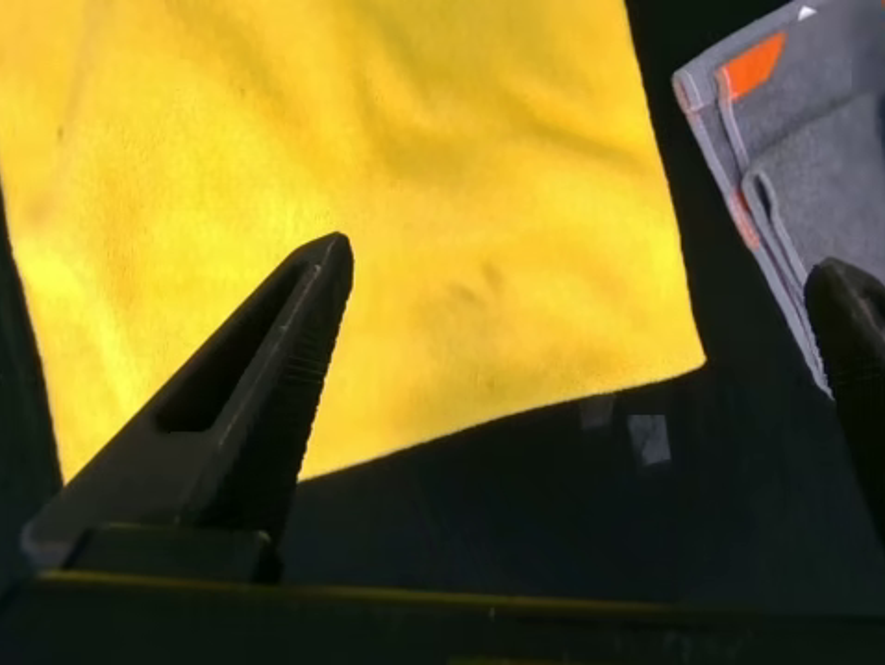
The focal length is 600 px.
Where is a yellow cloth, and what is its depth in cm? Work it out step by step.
Position in the image: (219, 128)
Opposite edges: (18, 265), (647, 116)
Apparent span = √((647 − 18)² + (265 − 116)²) = 646 px
Physical span ≈ 26.8 cm
Distance = focal length × physical span / apparent span = 600 × 26.8 / 646 = 24.9 cm
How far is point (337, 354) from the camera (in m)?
0.253
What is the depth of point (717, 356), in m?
0.302
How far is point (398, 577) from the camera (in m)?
0.262
